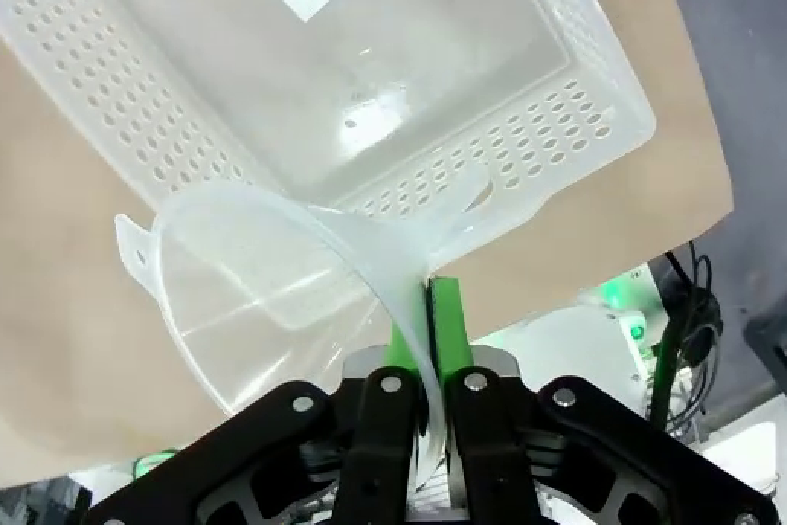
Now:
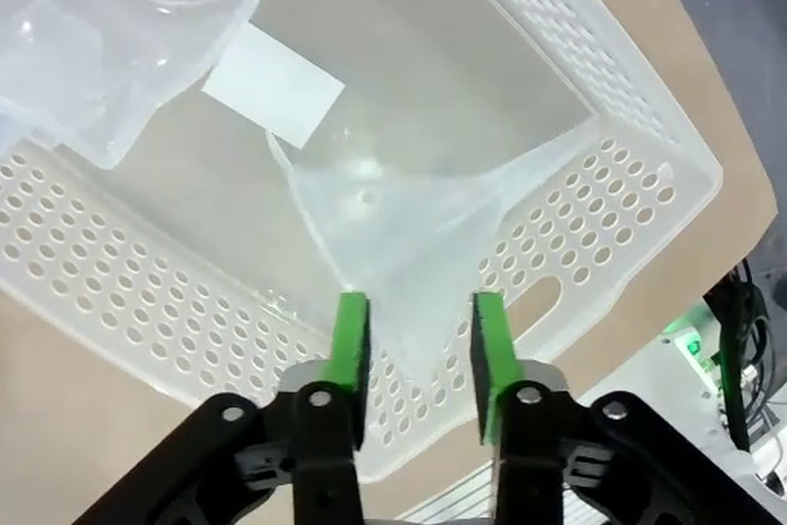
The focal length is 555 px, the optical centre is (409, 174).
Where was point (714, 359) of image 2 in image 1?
[654, 349]
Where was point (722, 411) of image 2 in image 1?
[647, 398]
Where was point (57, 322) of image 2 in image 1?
[66, 109]
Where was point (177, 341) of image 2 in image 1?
[160, 154]
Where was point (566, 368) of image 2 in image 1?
[498, 294]
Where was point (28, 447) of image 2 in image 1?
[3, 252]
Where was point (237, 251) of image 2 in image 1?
[232, 99]
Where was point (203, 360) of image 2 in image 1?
[177, 177]
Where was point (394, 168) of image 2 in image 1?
[380, 58]
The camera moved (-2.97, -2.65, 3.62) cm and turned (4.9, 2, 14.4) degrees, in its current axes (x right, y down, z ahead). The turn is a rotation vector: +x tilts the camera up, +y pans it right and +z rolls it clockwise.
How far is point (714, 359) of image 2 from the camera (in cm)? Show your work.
Match in image 1: (654, 349)
Lens distortion: too large to triangulate
Estimated depth: about 49.4 cm
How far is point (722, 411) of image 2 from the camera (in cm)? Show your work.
Match in image 1: (647, 398)
Lens distortion: too large to triangulate
Estimated depth: about 43.5 cm
